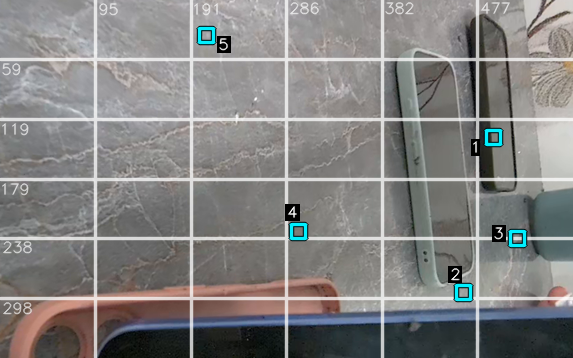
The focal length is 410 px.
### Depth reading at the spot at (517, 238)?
The camera is 19.0 inches from the spot at (517, 238).

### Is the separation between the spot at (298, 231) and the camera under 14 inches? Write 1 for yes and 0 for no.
1

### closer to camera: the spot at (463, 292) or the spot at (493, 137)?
The spot at (463, 292) is closer to the camera.

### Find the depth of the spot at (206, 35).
About 6.8 inches from the camera.

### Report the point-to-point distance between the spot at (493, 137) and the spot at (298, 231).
About 11.2 inches apart.

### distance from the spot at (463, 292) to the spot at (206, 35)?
Roughly 11.2 inches.

